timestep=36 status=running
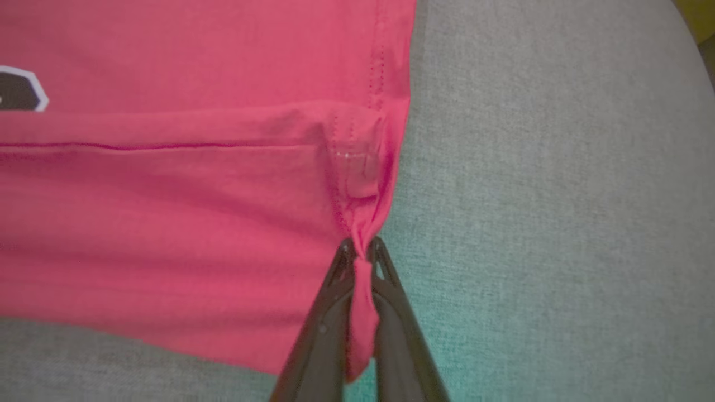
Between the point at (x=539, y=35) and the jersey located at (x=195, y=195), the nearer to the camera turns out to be the jersey located at (x=195, y=195).
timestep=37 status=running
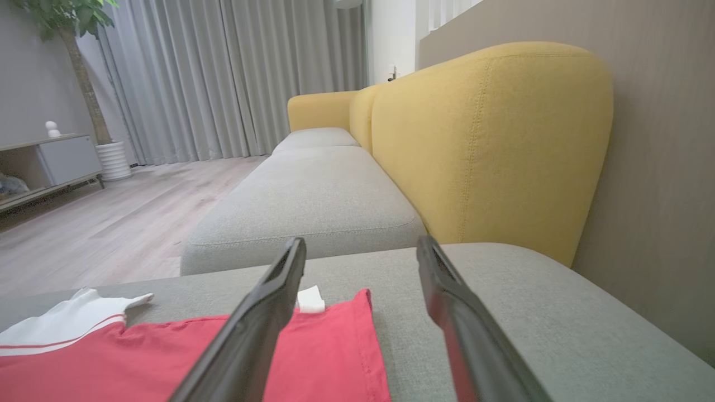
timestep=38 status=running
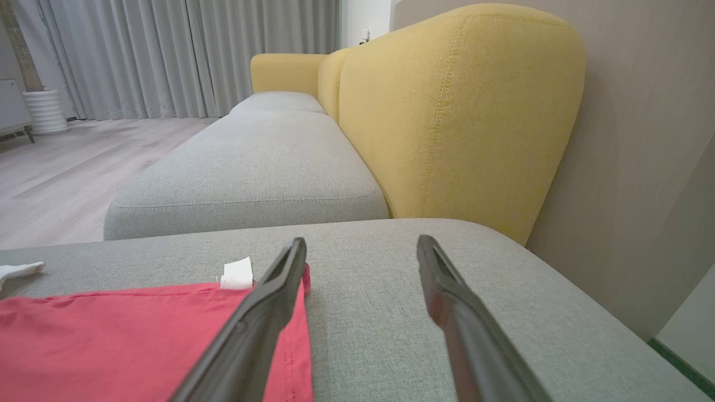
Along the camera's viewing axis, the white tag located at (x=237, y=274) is 25.8 cm out.
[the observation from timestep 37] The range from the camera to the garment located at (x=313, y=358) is 23.3 cm.
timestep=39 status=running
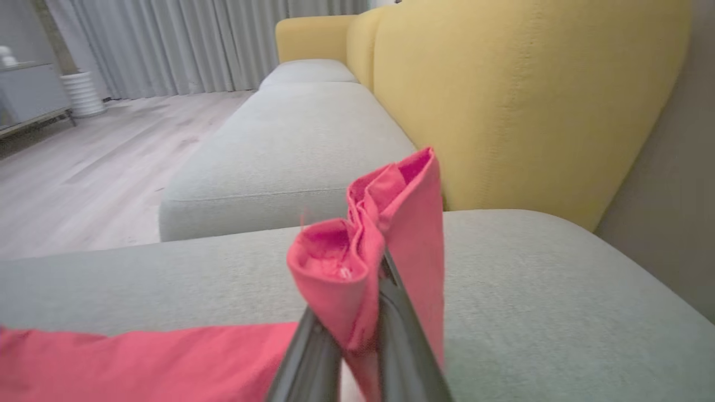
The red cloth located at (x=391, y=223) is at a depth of 10.5 cm.
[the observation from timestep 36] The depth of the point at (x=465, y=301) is 11.7 cm.
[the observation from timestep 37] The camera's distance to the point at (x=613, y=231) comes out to 53.8 cm.
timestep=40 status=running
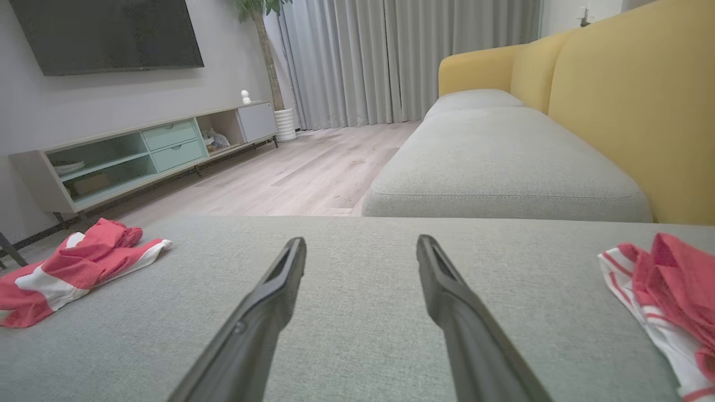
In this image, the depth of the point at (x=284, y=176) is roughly 204.4 cm.
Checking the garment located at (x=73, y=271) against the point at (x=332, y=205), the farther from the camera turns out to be the point at (x=332, y=205).
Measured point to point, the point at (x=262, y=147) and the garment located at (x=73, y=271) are 317.6 cm apart.
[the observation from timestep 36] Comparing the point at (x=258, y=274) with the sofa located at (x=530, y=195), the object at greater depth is the sofa located at (x=530, y=195).
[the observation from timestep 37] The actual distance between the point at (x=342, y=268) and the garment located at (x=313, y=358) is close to 16.4 cm.
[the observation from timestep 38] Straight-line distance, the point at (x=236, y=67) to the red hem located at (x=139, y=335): 357.7 cm.
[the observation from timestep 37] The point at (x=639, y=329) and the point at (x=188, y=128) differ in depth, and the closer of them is the point at (x=639, y=329).
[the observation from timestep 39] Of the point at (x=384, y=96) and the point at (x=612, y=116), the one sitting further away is the point at (x=384, y=96).
